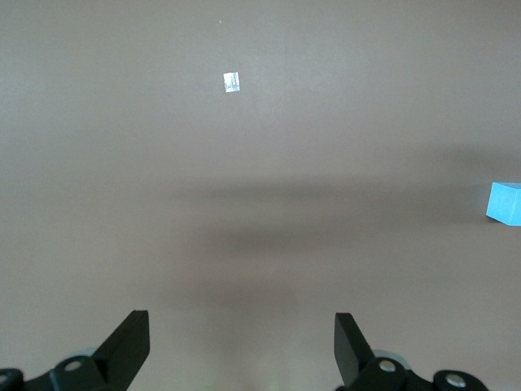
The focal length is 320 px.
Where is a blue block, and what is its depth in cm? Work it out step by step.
Pixel: (503, 209)
Endpoints: (503, 182), (503, 222)
Size in pixels = 222 - 182 = 40 px
Physical size ≈ 6.8 cm
Distance from the camera = focal length * physical size / size in pixels = 320 * 6.8 / 40 = 54.4 cm
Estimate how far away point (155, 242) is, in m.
0.600
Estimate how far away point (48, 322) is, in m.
0.656
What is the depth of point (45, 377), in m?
0.107
